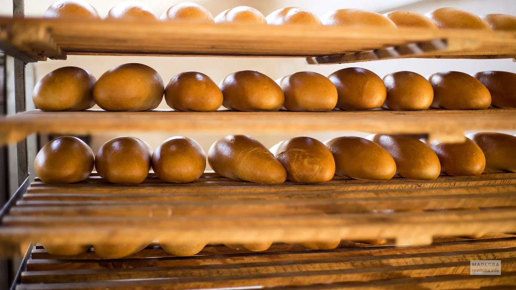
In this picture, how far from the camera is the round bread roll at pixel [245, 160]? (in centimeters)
About 100.2cm

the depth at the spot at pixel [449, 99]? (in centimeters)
About 106.6cm

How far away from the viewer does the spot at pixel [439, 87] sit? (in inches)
About 42.8in

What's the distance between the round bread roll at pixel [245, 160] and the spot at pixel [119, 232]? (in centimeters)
About 31.4cm

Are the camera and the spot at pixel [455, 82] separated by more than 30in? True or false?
True

